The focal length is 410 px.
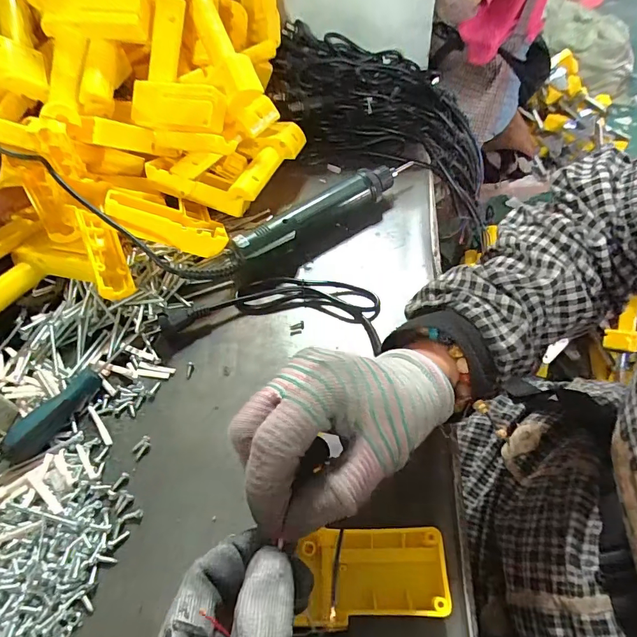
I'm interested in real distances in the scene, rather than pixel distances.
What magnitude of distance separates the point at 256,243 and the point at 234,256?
26 mm

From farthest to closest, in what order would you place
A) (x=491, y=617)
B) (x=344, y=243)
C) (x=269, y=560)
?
(x=344, y=243)
(x=491, y=617)
(x=269, y=560)

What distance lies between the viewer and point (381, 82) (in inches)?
23.50

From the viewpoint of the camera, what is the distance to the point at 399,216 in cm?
49.1

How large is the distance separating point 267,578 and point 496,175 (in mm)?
1348

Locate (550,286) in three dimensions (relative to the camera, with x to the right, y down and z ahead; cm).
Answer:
(15.2, -2.1, 27.2)

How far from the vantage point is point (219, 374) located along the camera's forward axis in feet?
1.187

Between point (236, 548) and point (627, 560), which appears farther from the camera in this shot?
point (627, 560)

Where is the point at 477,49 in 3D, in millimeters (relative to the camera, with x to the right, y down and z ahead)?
(415, -702, 1082)

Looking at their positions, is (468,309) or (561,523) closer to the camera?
(468,309)

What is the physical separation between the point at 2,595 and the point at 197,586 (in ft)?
0.579

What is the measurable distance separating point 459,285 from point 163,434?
0.252 metres

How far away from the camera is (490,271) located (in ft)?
0.911

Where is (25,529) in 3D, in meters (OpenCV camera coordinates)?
(-0.200, 0.143, 0.282)

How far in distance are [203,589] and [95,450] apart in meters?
0.193

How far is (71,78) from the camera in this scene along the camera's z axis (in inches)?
18.17

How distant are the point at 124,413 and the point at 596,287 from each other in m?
0.374

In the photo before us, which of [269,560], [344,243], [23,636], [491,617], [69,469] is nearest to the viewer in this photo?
[269,560]

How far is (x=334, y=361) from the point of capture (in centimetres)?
19.8

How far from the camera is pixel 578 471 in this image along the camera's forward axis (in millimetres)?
324

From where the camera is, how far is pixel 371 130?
1.903 feet

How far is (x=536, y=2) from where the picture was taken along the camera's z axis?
0.998 meters
